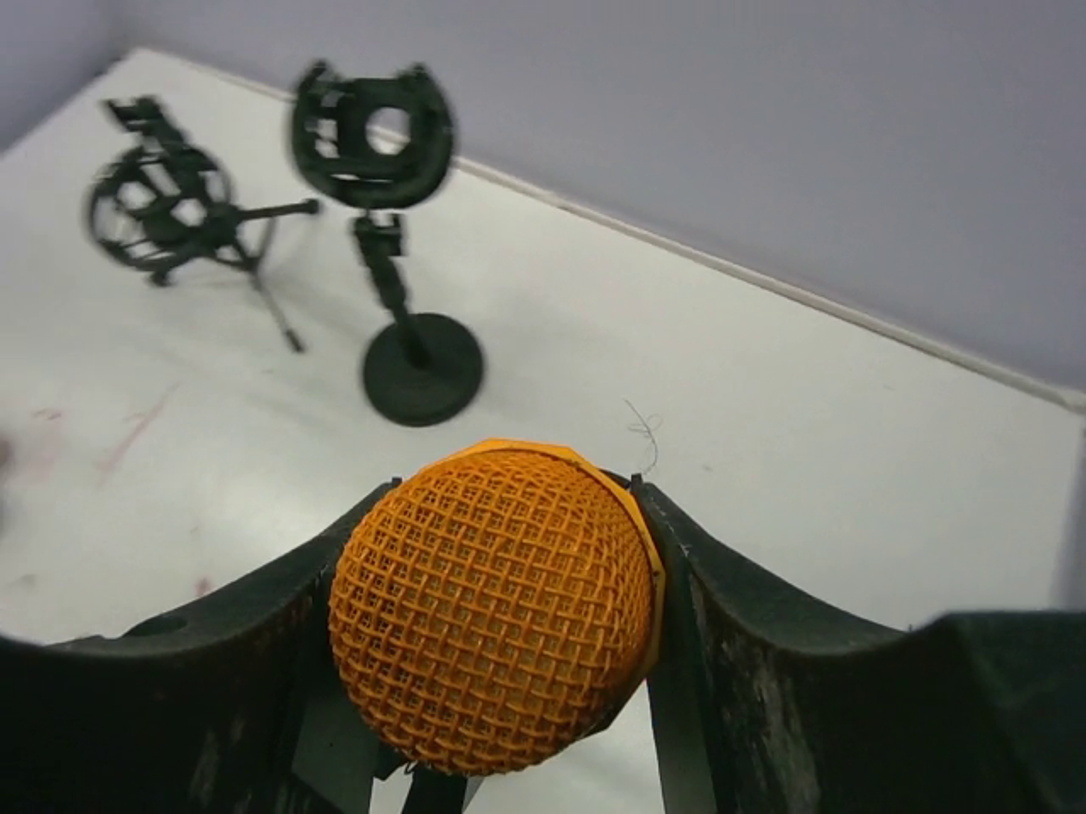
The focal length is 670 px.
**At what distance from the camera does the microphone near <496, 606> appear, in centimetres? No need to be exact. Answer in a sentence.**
The distance between the lens and the microphone near <496, 606> is 9 centimetres.

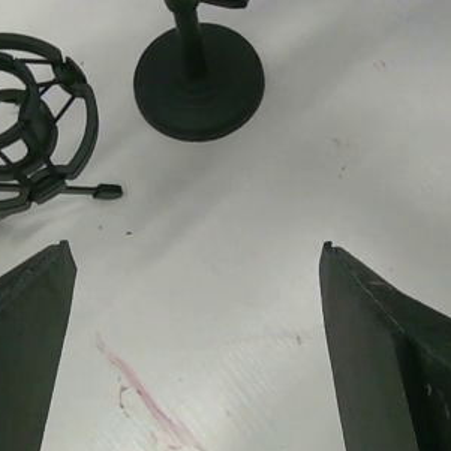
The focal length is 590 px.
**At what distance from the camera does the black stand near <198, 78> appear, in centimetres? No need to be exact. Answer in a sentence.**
The distance between the lens and the black stand near <198, 78> is 48 centimetres.

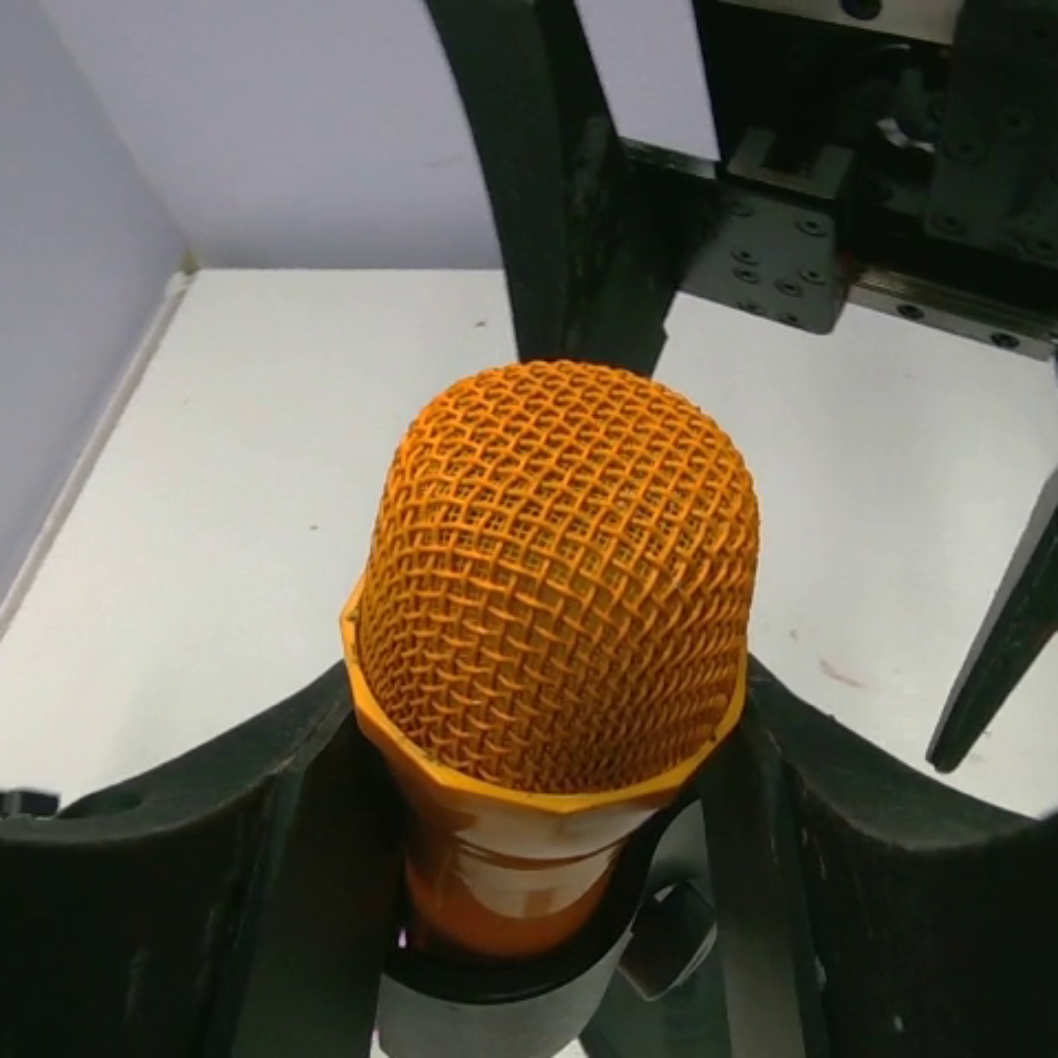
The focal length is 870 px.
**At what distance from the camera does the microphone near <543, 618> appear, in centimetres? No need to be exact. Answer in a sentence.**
The distance between the lens and the microphone near <543, 618> is 9 centimetres.

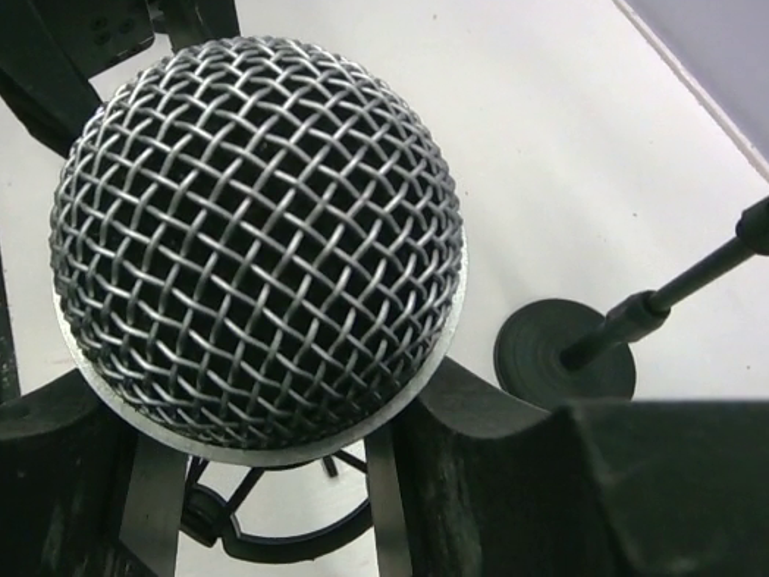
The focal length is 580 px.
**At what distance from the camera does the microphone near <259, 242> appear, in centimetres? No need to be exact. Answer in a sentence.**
The distance between the lens and the microphone near <259, 242> is 8 centimetres.

